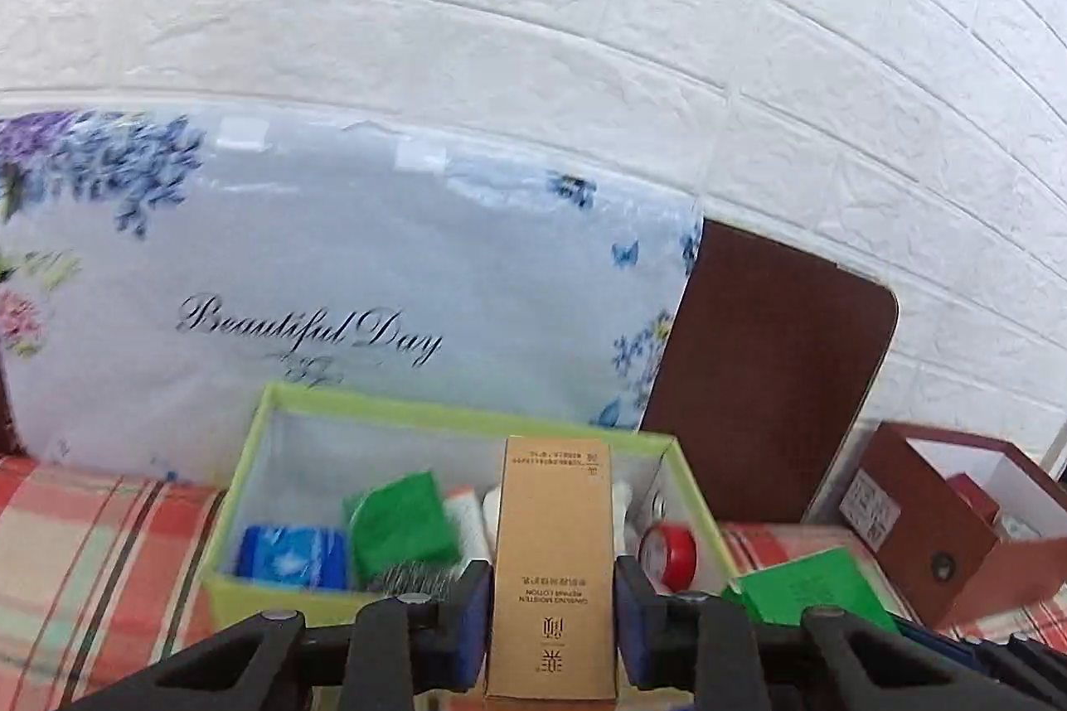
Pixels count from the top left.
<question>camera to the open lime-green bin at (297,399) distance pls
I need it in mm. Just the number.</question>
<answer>364</answer>
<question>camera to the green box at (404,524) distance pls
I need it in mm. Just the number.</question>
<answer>338</answer>
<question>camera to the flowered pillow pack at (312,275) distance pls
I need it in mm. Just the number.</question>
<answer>340</answer>
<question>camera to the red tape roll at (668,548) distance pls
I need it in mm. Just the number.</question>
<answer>369</answer>
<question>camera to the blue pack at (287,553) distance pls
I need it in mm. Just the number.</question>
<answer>295</answer>
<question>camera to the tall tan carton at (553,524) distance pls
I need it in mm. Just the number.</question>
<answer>149</answer>
